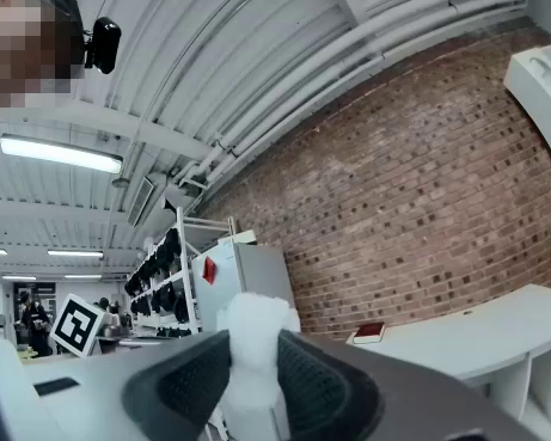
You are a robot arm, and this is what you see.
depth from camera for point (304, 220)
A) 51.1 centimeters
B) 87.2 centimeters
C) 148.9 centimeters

C

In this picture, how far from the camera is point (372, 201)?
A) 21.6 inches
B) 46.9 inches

B

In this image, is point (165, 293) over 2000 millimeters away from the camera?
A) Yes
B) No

B

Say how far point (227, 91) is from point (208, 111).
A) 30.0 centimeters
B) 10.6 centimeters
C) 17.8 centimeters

A

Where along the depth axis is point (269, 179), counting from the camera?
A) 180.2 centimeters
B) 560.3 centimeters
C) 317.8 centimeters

A

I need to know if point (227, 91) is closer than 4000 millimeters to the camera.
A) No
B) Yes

B

